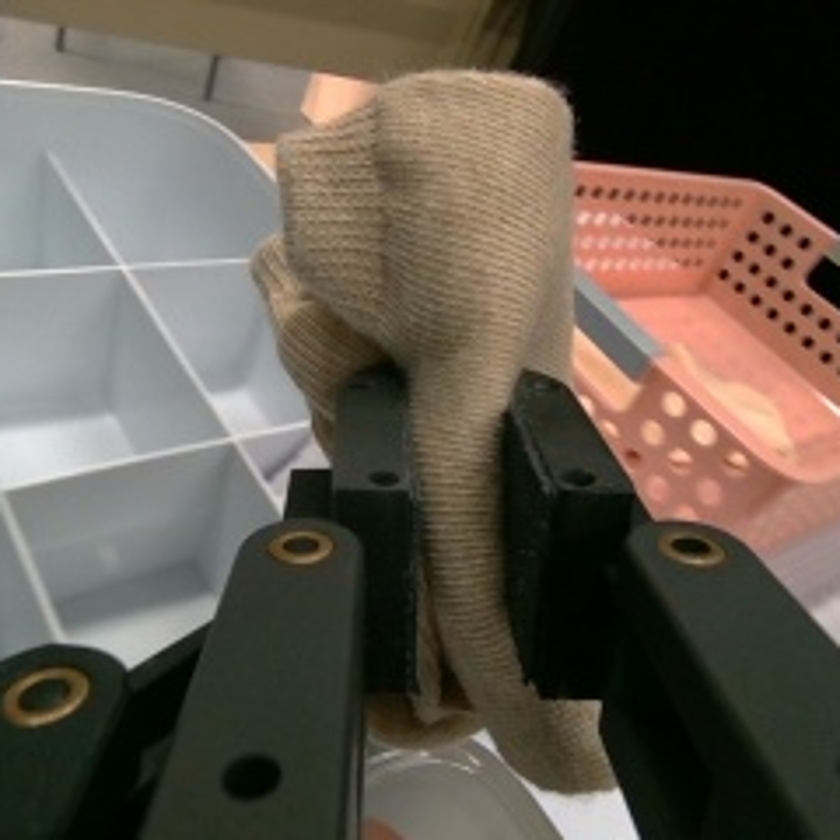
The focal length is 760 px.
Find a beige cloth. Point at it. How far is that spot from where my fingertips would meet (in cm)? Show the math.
Where the fingertips would meet: at (438, 433), depth ~ 11.2 cm
Beige cloth: at (414, 271), depth ~ 9.4 cm
Forward = object depth - fingertip depth = 9.4 - 11.2 = -1.8 cm
Right of the fingertips ~ -0.4 cm
Down from the fingertips ~ -2.0 cm
Straight-line distance = sqrt(forward**2 + right**2 + down**2) = sqrt((-1.8)**2 + (-0.4)**2 + (-2.0)**2) = 2.7 cm
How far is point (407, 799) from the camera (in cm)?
20.7
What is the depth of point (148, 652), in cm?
21.1
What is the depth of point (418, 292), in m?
0.095
